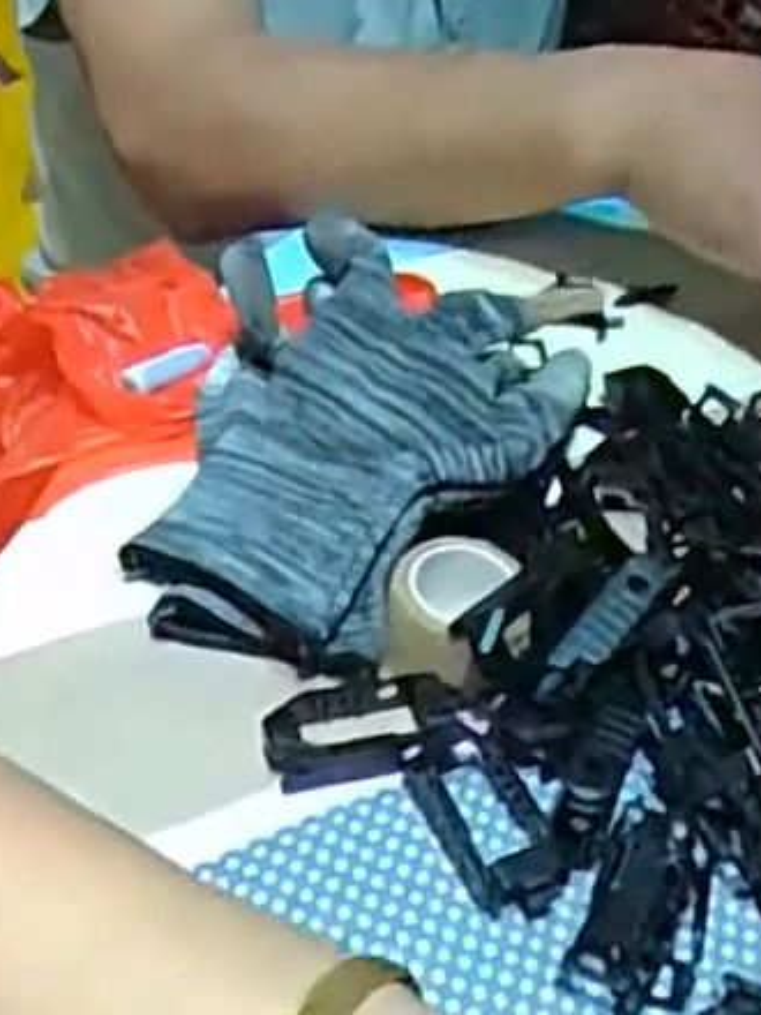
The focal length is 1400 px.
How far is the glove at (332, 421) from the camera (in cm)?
40.0
